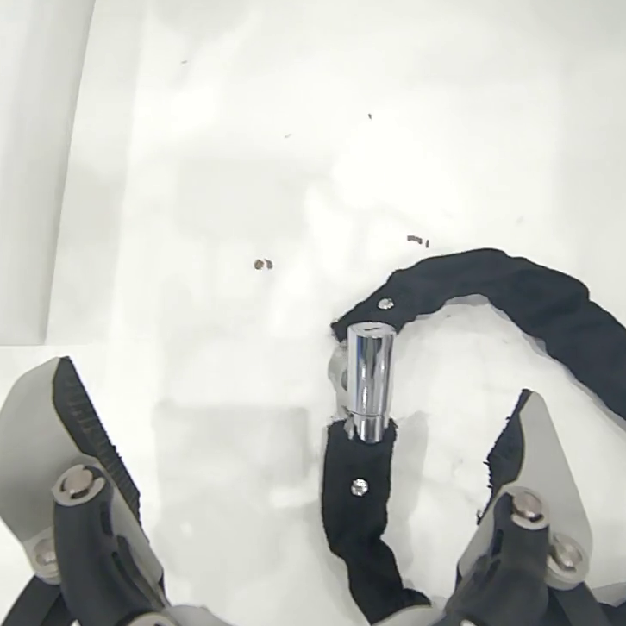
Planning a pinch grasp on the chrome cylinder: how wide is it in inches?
0.7 in.

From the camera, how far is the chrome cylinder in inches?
6.2 in.

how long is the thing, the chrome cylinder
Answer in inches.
1.9 in.

